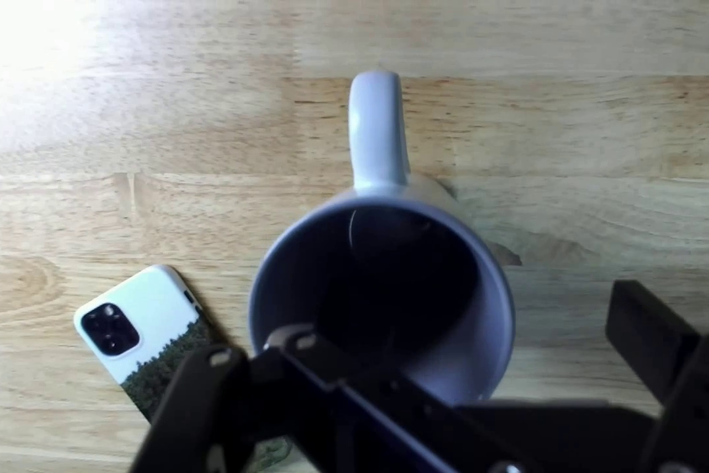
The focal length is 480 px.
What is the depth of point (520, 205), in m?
0.265
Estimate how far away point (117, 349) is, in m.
0.297
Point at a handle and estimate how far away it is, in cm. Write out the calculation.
Location: (375, 127)
Endpoints: (349, 132), (403, 126)
Apparent size = √((403 − 349)² + (132 − 126)²) = 54 px
Actual size ≈ 1.9 cm
Depth = focal length × actual size / apparent size = 480 × 1.9 / 54 = 16.9 cm
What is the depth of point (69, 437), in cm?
33.0
